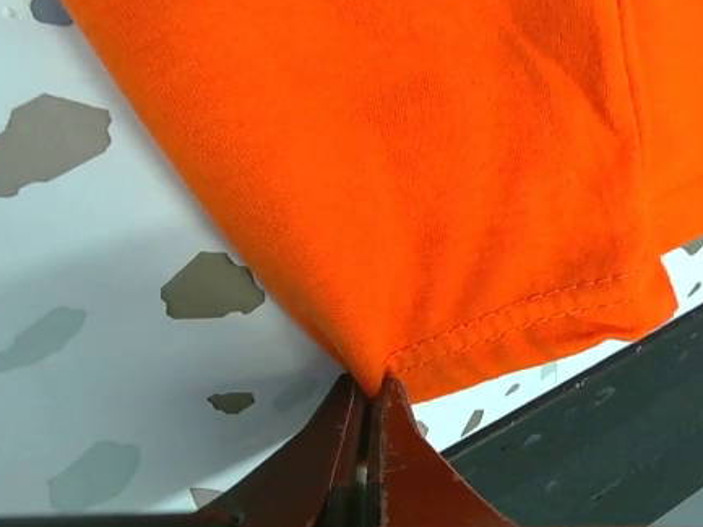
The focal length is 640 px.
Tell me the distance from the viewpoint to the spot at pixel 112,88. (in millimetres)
around 100 millimetres
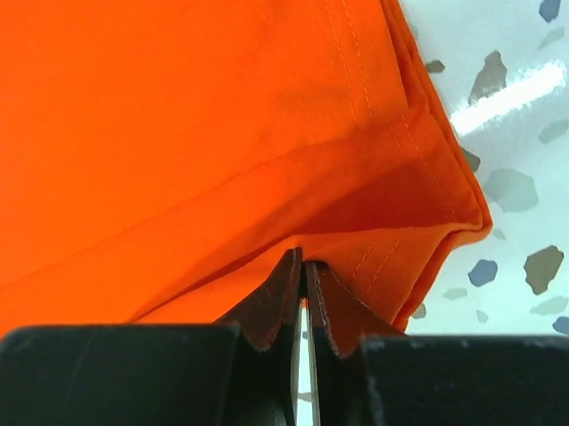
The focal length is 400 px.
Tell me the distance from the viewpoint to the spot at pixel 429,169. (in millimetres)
around 166 millimetres
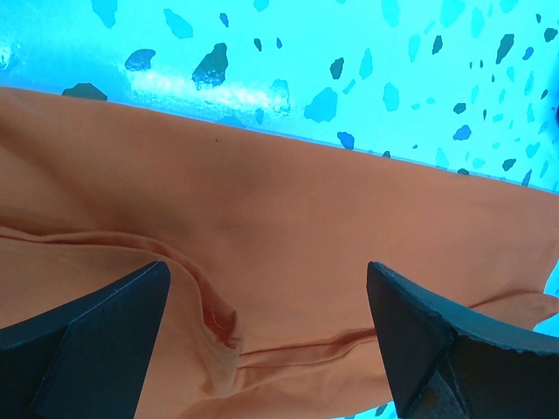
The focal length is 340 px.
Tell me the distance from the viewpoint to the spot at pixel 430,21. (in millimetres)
around 216 millimetres
